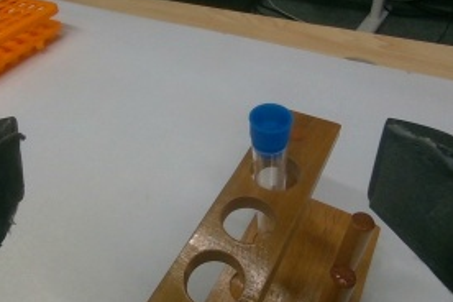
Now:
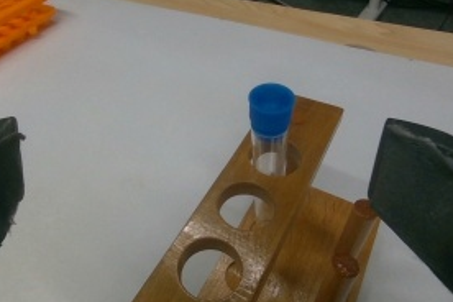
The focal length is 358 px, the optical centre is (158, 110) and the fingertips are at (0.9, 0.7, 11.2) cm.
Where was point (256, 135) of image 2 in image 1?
[257, 152]
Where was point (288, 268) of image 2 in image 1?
[289, 278]
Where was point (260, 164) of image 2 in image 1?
[261, 179]
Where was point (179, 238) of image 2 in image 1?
[185, 251]
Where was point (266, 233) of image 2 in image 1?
[267, 245]
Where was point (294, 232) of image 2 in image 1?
[295, 243]
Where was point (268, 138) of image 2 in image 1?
[268, 155]
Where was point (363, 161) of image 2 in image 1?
[361, 173]
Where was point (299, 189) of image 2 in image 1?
[299, 202]
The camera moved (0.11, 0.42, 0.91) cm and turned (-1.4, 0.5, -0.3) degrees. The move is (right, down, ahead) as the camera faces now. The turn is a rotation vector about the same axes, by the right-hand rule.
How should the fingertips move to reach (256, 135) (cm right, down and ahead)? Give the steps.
Same point in image 1: (257, 152)
Lens distortion: small
Without the rotation = (257, 152) rotated by (1.4, -0.5, 0.3) degrees = (253, 144)
Disparity in y = 144 − 135 = 9 px, too small to triangulate
Depth ≈ 13.8 cm
Right of the camera = (x − centre x) × depth ÷ focal length = (256 − 158) × 13.8 ÷ 358 = 3.8 cm
Down from the camera = (y − centre y) × depth ÷ focal length = (135 − 110) × 13.8 ÷ 358 = 1.0 cm
Offset = (right, down, depth) − fingertips = (3.8, 1.0, 13.8) − (0.9, 0.7, 11.2) = (2.9, 0.3, 2.6) cm
Would closing now pinch that exact spot? no
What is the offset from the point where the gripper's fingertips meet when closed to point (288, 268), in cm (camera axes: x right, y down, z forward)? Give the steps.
Same point in image 1: (289, 278)
Lens distortion: small
Without the rotation = (289, 278) rotated by (1.4, -0.5, 0.3) degrees = (283, 268)
Disparity in x = 283 − 288 = -5 px, too small to triangulate
Depth ≈ 19.0 cm
Right of the camera = (x − centre x) × depth ÷ focal length = (288 − 158) × 19.0 ÷ 358 = 6.9 cm
Down from the camera = (y − centre y) × depth ÷ focal length = (268 − 110) × 19.0 ÷ 358 = 8.4 cm
Offset = (right, down, depth) − fingertips = (6.9, 8.4, 19.0) − (0.9, 0.7, 11.2) = (6.0, 7.7, 7.8) cm
Would closing now pinch that exact spot? no
